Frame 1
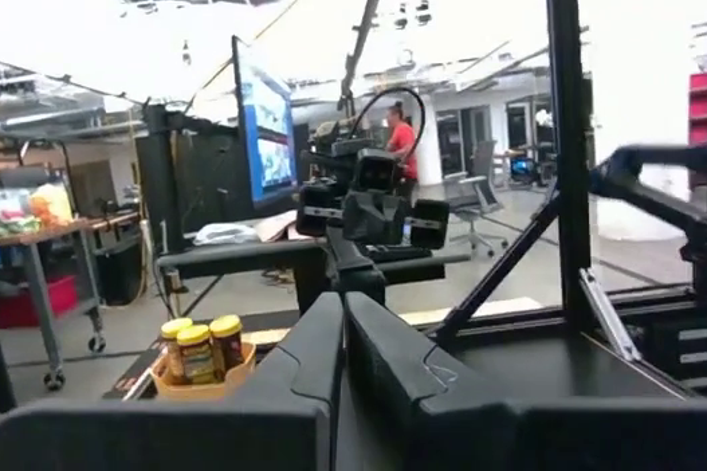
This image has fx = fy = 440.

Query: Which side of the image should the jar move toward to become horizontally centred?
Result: right
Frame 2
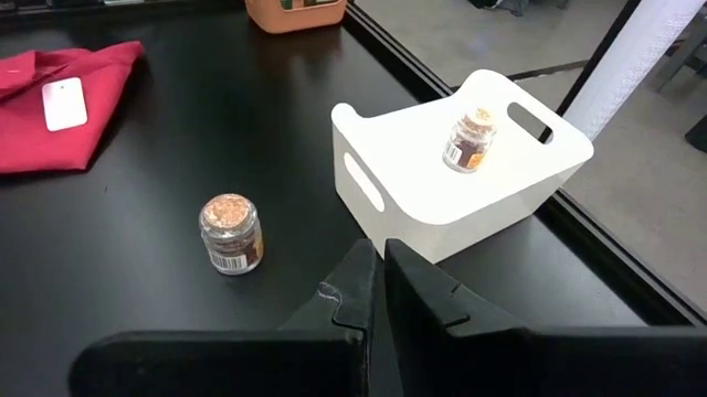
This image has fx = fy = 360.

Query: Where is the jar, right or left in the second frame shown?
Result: left
